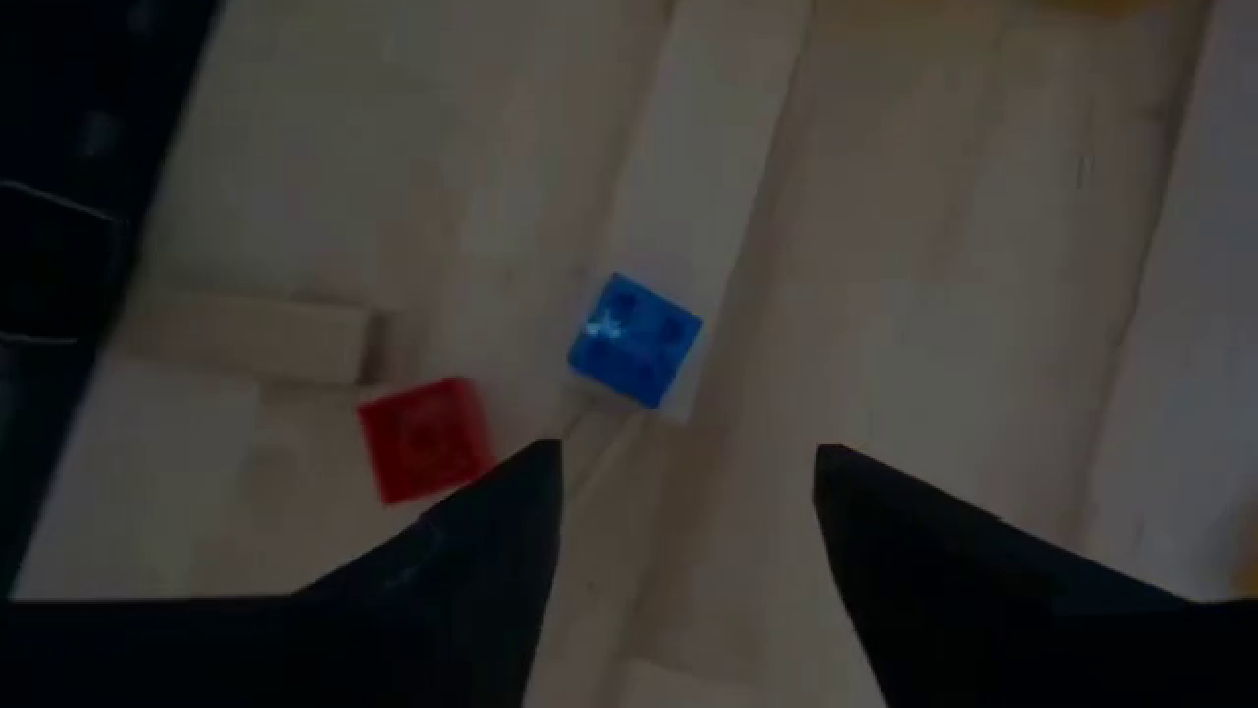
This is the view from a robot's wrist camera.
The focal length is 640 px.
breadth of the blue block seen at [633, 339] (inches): 1.3
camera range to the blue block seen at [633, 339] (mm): 195
